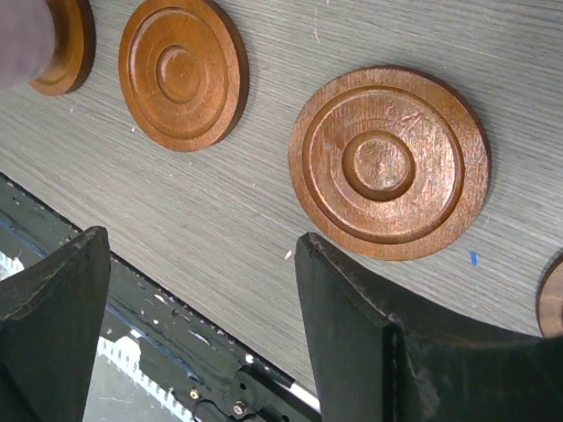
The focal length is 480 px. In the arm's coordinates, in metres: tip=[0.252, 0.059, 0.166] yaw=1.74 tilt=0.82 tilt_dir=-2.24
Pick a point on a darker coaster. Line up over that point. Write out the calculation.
Darker coaster: at (387, 143)
Spot straight below the gripper: (363, 150)
Error right in the picture ≈ 0.013 m
Error up in the picture ≈ 0.006 m
Picture right, in the arm's axes = (cos(yaw), sin(yaw)) = (cos(1.74), sin(1.74)) = (-0.168, 0.986)
Picture up, in the arm's axes = (-sin(yaw), cos(yaw)) = (-0.986, -0.168)
Move = error right × picture right + error up × picture up = 0.013 × (-0.168, 0.986) + 0.006 × (-0.986, -0.168) = (-0.008, 0.012) m
New position = tip + move = (0.252, 0.059) + (-0.008, 0.012) = (0.244, 0.071) m
Length of the move = √((-0.008)² + 0.012²) = 0.014 m
Lined up already (within 0.02 m)? 0.014 < 0.02, so yes
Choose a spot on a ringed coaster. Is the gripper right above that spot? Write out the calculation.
Ringed coaster: at (63, 77)
Spot straight below the gripper: (363, 150)
Error right in the picture ≈ -0.256 m
Error up in the picture ≈ 0.028 m
Picture right, in the arm's axes = (cos(yaw), sin(yaw)) = (cos(1.74), sin(1.74)) = (-0.168, 0.986)
Picture up, in the arm's axes = (-sin(yaw), cos(yaw)) = (-0.986, -0.168)
Move = error right × picture right + error up × picture up = -0.256 × (-0.168, 0.986) + 0.028 × (-0.986, -0.168) = (0.015, -0.257) m
New position = tip + move = (0.252, 0.059) + (0.015, -0.257) = (0.267, -0.198) m
Length of the move = √(0.015² + (-0.257)²) = 0.257 m
Lined up (within 0.02 m)? 0.257 ≥ 0.02, so no
